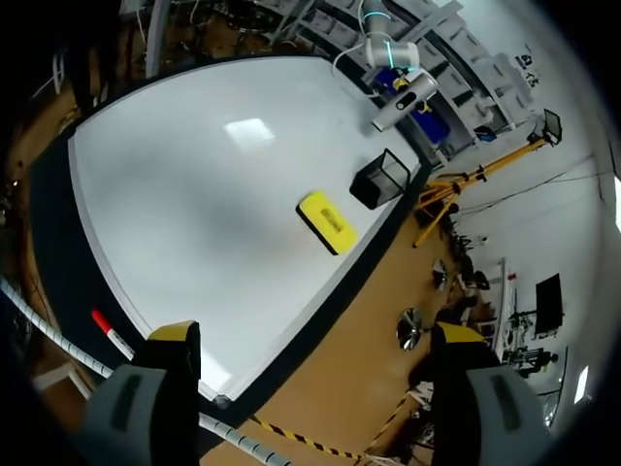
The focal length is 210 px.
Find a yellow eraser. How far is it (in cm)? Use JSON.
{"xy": [320, 214], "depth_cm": 33.0}
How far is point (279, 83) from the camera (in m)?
0.419
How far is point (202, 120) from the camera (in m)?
0.293
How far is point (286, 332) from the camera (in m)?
0.275
